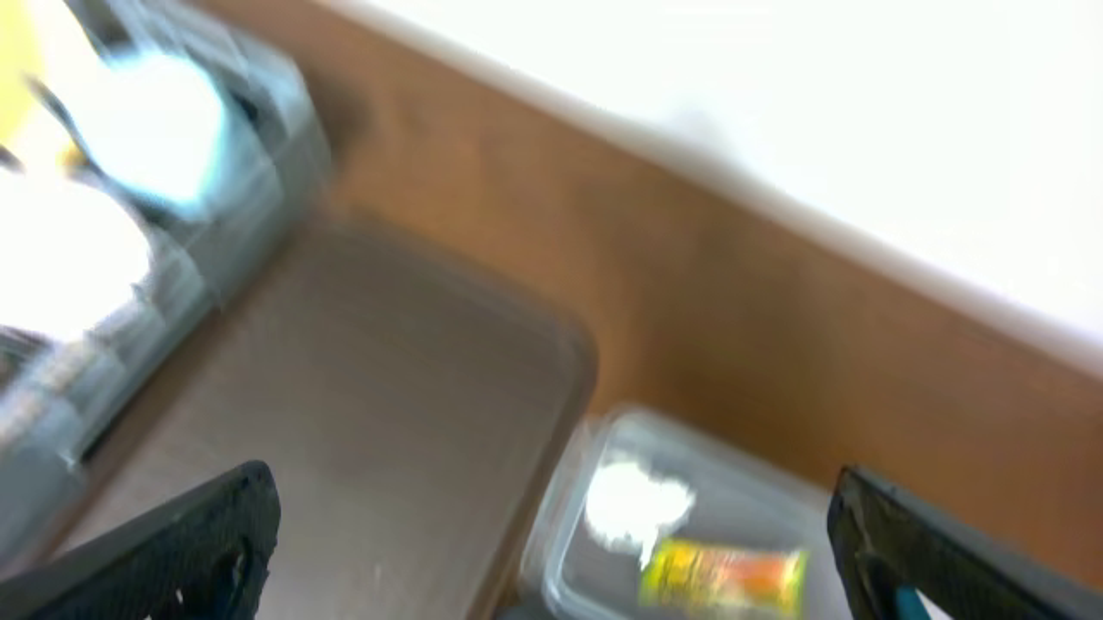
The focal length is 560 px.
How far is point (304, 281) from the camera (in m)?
0.483
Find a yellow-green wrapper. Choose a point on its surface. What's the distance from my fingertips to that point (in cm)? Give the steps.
Where the fingertips would meet: pixel (545, 512), depth: about 9.5 cm
Yellow-green wrapper: pixel (702, 577), depth: about 43.1 cm
Forward = object depth - fingertip depth = 43.1 - 9.5 = 33.6 cm
Right of the fingertips: about 12.1 cm
Down from the fingertips: about 17.5 cm
Distance = sqrt(forward^2 + right^2 + down^2) = sqrt(33.6^2 + 12.1^2 + 17.5^2) = 39.8 cm
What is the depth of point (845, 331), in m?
0.563
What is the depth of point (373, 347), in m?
0.474
